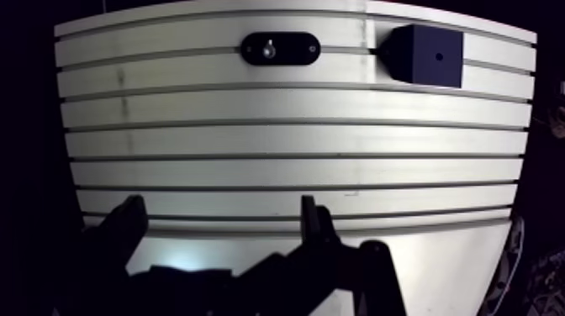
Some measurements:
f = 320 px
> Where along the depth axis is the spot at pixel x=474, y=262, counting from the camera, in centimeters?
52.4 cm
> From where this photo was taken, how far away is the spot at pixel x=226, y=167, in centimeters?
46.4 cm
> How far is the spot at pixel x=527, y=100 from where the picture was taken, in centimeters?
43.5 cm
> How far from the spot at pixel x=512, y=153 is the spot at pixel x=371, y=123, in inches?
11.2 in
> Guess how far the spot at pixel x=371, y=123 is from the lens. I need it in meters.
0.450 m
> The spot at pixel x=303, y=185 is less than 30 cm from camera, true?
no
